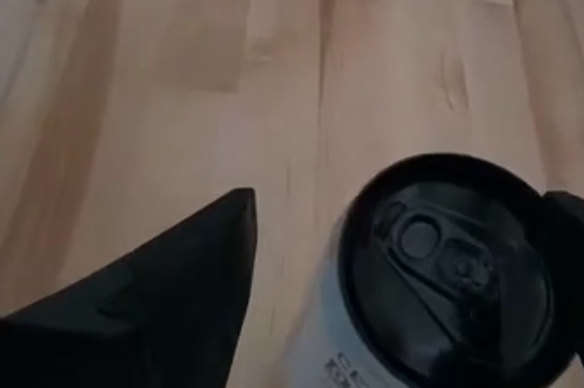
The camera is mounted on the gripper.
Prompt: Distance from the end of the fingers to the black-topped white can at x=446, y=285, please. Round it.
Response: roughly 2 cm

